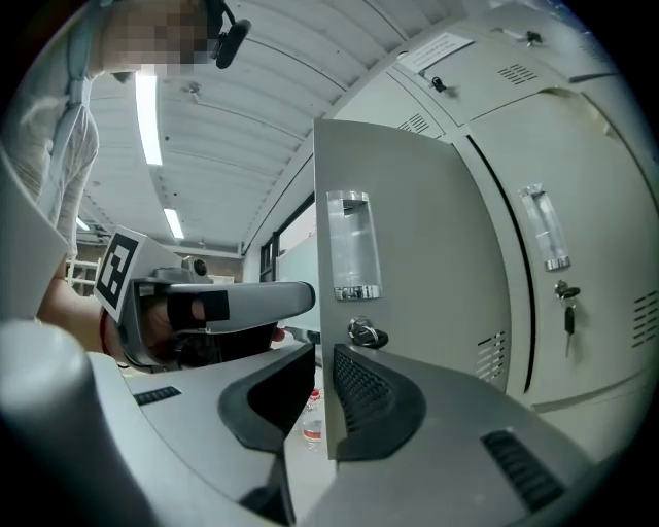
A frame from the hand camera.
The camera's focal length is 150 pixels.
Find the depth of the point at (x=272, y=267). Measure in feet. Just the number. 9.6
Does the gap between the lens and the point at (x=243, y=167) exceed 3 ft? Yes.
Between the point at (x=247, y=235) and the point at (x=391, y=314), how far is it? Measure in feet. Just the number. 12.6
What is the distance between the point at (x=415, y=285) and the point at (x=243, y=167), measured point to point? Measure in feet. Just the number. 7.7
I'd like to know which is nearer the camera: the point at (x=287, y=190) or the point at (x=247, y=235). point at (x=287, y=190)
